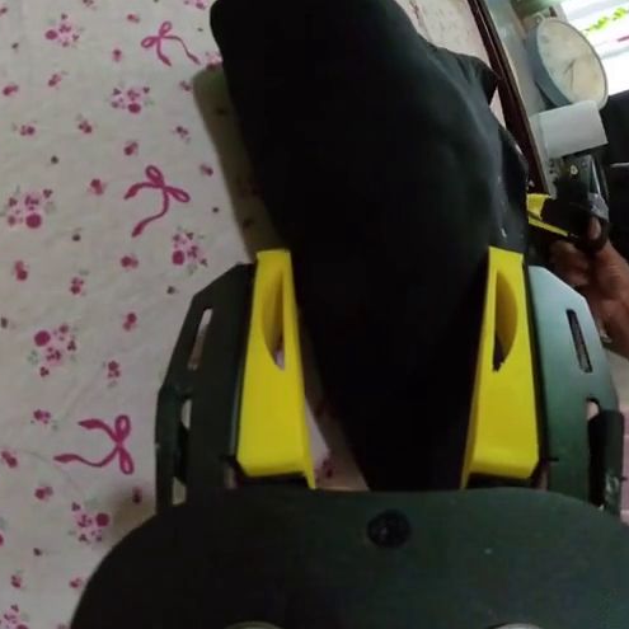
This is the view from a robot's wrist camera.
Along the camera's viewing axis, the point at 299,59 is 14 centimeters out.
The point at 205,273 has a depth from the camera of 22 centimeters.
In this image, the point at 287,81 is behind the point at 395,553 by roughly 10 centimeters.
